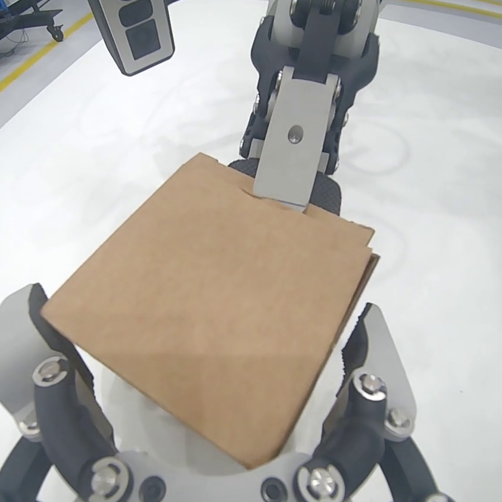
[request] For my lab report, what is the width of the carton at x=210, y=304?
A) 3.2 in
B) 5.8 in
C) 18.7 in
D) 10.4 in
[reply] A
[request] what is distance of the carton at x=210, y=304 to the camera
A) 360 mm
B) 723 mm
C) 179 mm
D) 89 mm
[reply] D
